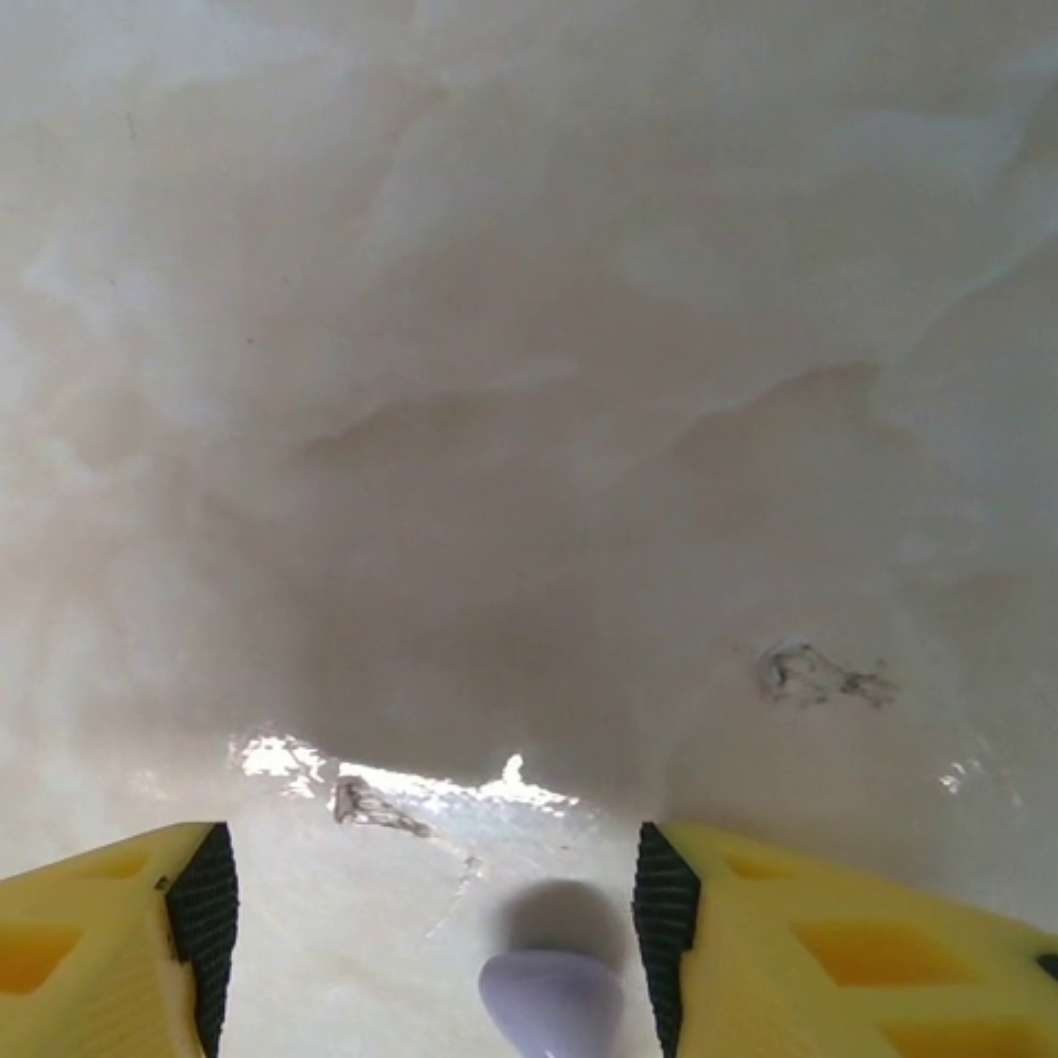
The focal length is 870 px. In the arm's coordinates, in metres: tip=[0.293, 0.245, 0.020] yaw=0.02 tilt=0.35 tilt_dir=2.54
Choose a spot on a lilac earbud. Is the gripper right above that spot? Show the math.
Lilac earbud: pixel (552, 1001)
Where the gripper would land: (463, 812)
Offset right in the picture ≈ 0.012 m
Offset up in the picture ≈ -0.022 m
Picture right, in the arm's axes = (cos(yaw), sin(yaw)) = (cos(0.02), sin(0.02)) = (1.000, 0.020)
Picture up, in the arm's axes = (-sin(yaw), cos(yaw)) = (-0.020, 1.000)
Move = offset right × picture right + offset up × picture up = 0.012 × (1.000, 0.020) + (-0.022) × (-0.020, 1.000) = (0.012, -0.022) m
Goal = tip + move = (0.293, 0.245) + (0.012, -0.022) = (0.305, 0.223) m
Length of the move = √(0.012² + (-0.022)²) = 0.025 m
Lined up (within 0.02 m)? 0.025 ≥ 0.02, so no
